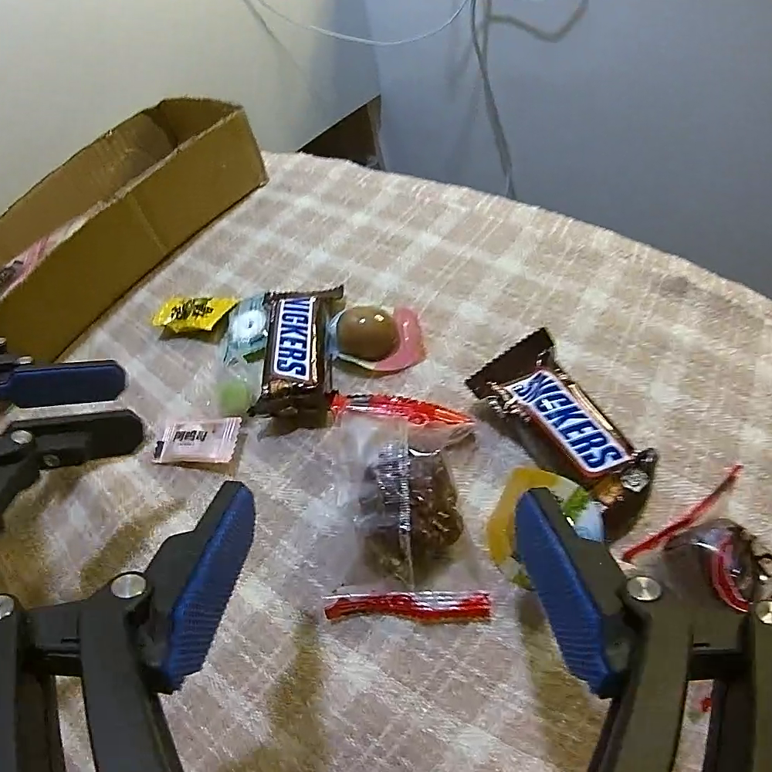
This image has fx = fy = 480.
1. Should the camera swing left or right to carry the yellow candy packet at (177, 313) away from the centre of the view?
Right.
2. Sliding the cardboard box at (135, 194) straight sideways out of the frame, which way is the shorter trip, right or left?
Left.
